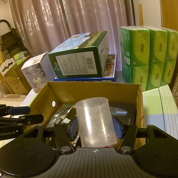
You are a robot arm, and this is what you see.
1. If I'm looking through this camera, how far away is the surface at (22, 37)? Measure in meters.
about 1.430 meters
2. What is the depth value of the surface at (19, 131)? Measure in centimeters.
about 11.3 centimeters
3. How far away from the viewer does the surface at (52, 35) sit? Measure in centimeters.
about 133.0 centimeters
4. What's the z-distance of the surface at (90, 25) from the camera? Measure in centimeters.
about 114.1 centimeters
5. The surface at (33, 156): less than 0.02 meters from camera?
no
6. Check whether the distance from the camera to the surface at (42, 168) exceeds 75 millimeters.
no
